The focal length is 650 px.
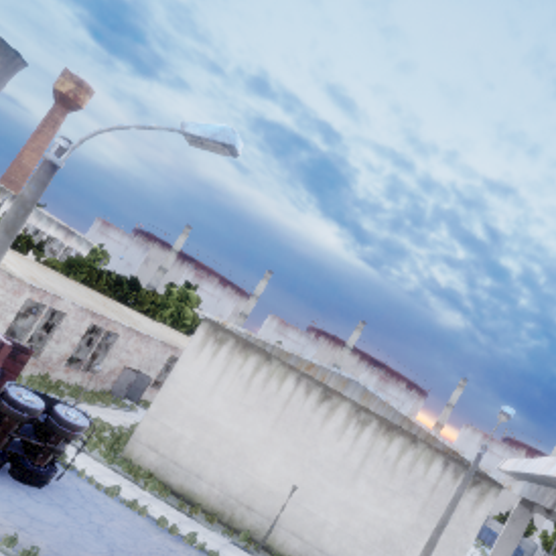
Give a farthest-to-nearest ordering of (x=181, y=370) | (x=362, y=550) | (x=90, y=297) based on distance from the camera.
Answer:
(x=90, y=297)
(x=181, y=370)
(x=362, y=550)

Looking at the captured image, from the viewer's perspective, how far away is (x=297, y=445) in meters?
30.1

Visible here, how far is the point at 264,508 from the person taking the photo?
29626 millimetres

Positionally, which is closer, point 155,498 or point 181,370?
point 155,498

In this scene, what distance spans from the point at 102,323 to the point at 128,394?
28.9 ft

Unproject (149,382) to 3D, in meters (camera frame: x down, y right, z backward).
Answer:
(8.28, -9.25, -51.16)

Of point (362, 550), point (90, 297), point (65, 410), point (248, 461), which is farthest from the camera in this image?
point (90, 297)

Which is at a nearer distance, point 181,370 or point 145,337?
point 181,370

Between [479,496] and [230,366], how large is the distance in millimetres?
13315

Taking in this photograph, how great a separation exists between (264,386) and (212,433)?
10.8 feet

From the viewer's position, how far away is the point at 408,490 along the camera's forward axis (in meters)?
28.2

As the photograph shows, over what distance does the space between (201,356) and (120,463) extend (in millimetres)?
6142

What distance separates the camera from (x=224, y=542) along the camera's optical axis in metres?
27.3

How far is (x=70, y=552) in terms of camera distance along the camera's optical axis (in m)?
19.4

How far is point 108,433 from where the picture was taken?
36953mm

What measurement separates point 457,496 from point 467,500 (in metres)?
5.62

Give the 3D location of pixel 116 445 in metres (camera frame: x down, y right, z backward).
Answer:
(8.78, -7.91, -34.45)

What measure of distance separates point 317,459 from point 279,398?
344 centimetres

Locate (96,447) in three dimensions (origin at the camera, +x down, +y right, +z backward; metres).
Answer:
(8.39, -8.42, -32.68)

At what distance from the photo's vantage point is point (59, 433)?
23121 millimetres

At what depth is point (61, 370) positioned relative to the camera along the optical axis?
43.3 meters

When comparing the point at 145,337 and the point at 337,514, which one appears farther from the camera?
the point at 145,337

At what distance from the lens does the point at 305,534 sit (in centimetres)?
2881
